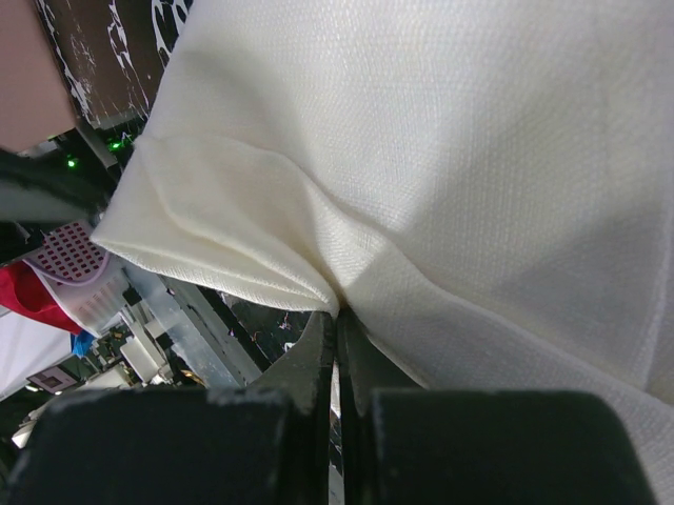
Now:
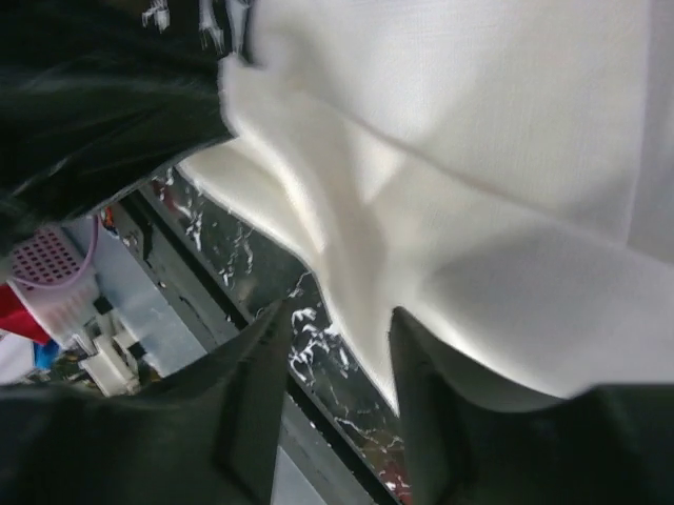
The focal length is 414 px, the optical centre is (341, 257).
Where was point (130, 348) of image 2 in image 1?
[158, 338]
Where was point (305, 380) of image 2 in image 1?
hidden
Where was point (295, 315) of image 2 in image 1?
[286, 344]
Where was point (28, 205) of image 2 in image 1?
moved
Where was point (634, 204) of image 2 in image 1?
[653, 337]
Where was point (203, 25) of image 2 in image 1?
[155, 44]
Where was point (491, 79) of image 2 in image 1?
[455, 144]
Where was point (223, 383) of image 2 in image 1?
on the gripper
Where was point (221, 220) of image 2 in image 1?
hidden
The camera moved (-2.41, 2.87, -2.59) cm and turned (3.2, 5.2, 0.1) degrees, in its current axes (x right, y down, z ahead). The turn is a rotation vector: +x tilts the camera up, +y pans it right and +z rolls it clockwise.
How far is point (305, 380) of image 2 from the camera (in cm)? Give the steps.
Match in image 1: hidden, so can't triangulate
Estimated depth: about 30.3 cm
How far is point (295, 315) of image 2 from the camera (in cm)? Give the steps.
Match in image 1: (286, 344)
Lens distortion: small
Corrected for the turn = (286, 344) rotated by (-3.2, -5.2, -0.1) degrees = (246, 370)
Disparity in y = 370 - 315 = 55 px
Pixels from centre = 370 - 257 = 113 px
Depth = (focal length * move down - pixels from centre * move ahead) / disparity = (414 * 2.87 - 113 * (-2.59)) / 55 = (1188.18 - (-292.67)) / 55 = 1480.85 / 55 = 26.9 cm
